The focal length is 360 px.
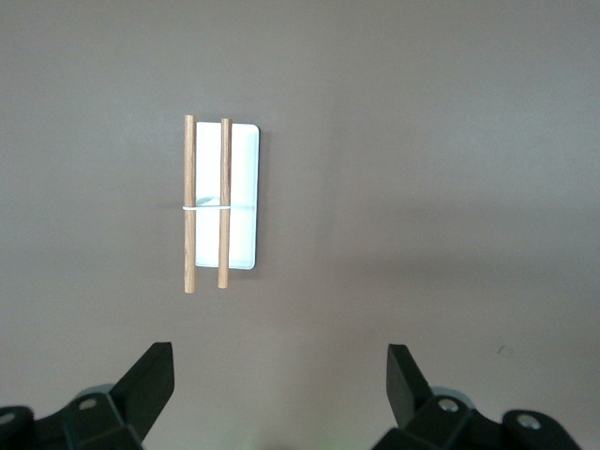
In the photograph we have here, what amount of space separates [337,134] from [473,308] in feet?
1.249

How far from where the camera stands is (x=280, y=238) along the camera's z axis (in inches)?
24.25

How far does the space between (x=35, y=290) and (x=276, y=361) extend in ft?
1.473

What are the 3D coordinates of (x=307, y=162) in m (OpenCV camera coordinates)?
(0.007, -0.108, 0.594)

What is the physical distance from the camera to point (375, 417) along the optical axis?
2.190 ft

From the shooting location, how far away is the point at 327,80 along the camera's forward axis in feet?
1.874

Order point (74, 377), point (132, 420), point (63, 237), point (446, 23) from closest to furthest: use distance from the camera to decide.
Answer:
point (132, 420)
point (446, 23)
point (63, 237)
point (74, 377)

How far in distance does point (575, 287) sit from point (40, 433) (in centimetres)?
74.7

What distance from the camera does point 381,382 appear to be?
2.149ft

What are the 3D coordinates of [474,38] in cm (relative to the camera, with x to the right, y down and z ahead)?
(26.5, -29.3, 55.5)

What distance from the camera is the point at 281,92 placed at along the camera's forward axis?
576 millimetres

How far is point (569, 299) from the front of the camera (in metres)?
0.620

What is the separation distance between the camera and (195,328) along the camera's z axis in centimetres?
64.8

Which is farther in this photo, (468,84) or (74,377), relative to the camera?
(74,377)

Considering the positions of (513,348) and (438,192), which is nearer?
(438,192)

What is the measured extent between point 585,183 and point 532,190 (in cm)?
8.6

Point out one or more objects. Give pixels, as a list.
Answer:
- rack (220, 201)

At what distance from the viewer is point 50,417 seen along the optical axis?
0.353 feet
